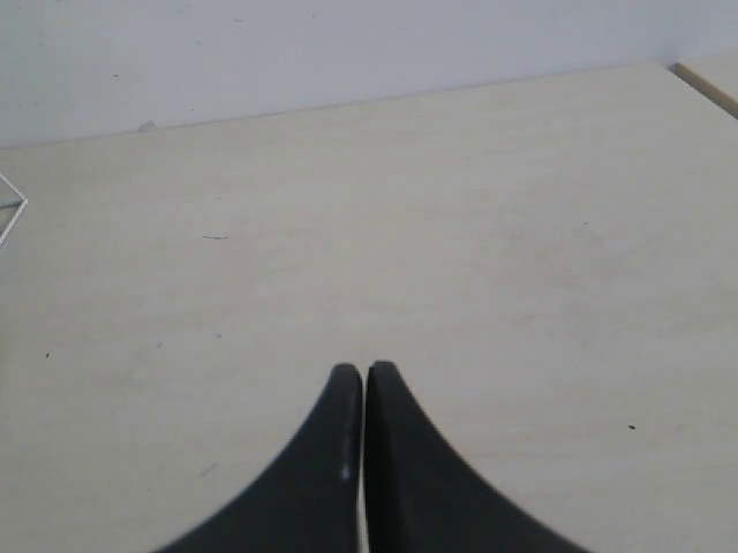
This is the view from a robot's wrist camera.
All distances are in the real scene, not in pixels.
A straight line from pixel (679, 308) to pixel (461, 187) would be 19.9cm long.
Of pixel (679, 537) and pixel (338, 195), the more remote from the camera is pixel (338, 195).
From the viewpoint, pixel (630, 209) is farther than pixel (679, 308) by approximately 8.6cm.
Along the camera's viewing axis, pixel (270, 105) is 64.9cm out.
